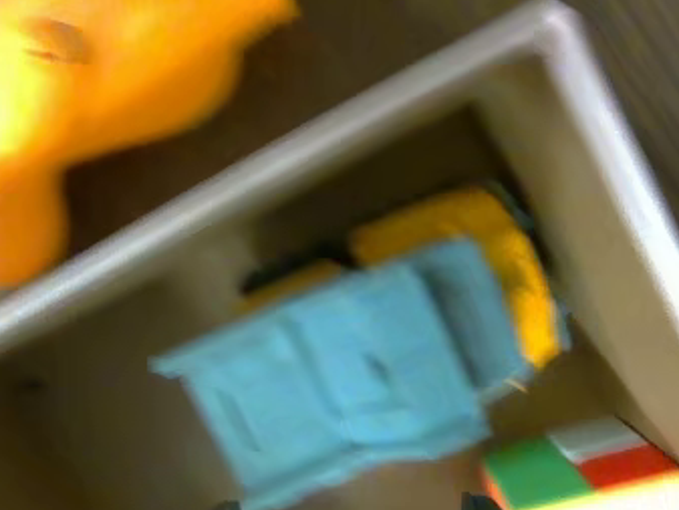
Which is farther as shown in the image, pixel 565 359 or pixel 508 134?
pixel 565 359

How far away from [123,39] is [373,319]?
0.291 ft

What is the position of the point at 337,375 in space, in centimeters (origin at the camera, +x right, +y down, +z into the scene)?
(-0.1, 2.9, 15.7)

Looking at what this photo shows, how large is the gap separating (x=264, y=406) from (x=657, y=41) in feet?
0.565

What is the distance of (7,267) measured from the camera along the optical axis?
190 mm

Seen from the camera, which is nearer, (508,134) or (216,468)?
(508,134)

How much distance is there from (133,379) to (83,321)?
27 millimetres

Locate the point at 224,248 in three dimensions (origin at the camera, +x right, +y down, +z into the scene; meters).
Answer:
(-0.040, -0.002, 0.226)

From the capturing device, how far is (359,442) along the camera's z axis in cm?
15.8

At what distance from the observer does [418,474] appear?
229 millimetres

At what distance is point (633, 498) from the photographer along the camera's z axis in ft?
0.578

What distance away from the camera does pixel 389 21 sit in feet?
0.718

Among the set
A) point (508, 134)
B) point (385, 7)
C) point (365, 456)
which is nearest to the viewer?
point (365, 456)

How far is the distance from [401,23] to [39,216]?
12.9 centimetres

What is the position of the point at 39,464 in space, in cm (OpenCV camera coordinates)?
(-10.5, 7.3, 22.2)

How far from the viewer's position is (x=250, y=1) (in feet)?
0.555

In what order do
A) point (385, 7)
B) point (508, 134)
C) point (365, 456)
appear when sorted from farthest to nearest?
point (385, 7)
point (508, 134)
point (365, 456)

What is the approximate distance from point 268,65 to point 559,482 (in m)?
0.160

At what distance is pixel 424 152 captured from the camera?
0.725 feet

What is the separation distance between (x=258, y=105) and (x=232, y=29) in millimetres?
49

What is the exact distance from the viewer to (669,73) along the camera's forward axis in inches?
8.59

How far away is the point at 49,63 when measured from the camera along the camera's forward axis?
15.5cm
